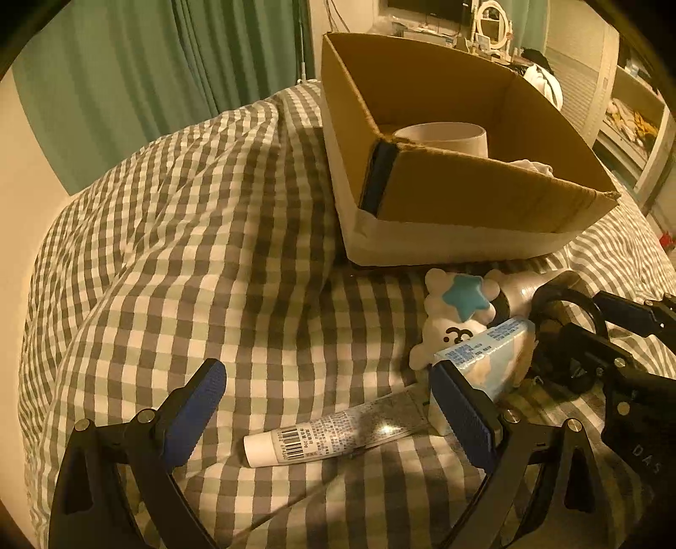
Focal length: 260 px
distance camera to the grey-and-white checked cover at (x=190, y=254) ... 14.3 cm
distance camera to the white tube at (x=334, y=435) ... 12.4 cm
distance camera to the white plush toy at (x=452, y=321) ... 14.1 cm
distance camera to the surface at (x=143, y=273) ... 13.2 cm
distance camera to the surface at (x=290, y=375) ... 14.2 cm
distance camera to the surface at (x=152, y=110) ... 84.8 cm
